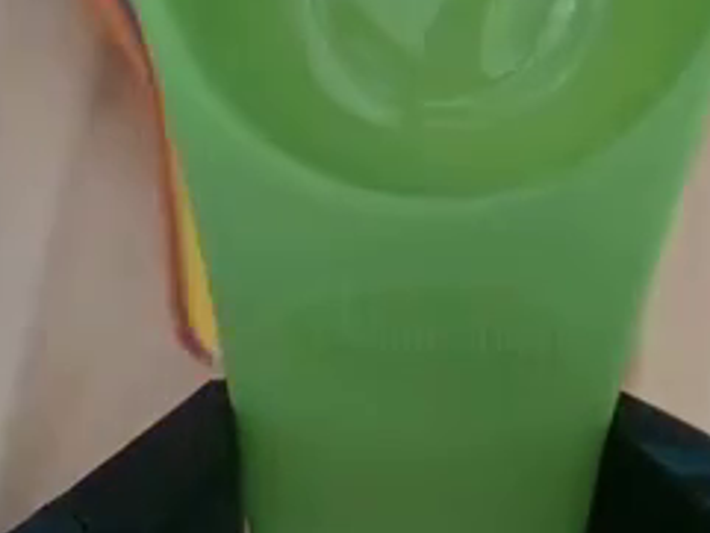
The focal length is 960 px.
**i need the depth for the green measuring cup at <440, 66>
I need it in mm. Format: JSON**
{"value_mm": 99}

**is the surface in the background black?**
No, the background surface is a pale beige.

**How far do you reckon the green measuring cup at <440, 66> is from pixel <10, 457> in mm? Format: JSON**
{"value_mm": 143}

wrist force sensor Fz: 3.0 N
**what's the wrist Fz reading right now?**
The wrist Fz reading is 3.0 N.

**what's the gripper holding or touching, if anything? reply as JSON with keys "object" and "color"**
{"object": "plastic item with a rounded hollow", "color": "green"}

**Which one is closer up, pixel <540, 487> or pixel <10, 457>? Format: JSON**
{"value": "pixel <540, 487>"}

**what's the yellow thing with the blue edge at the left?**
Its edge is reddish-orange, not blue.

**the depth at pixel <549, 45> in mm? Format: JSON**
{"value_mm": 99}

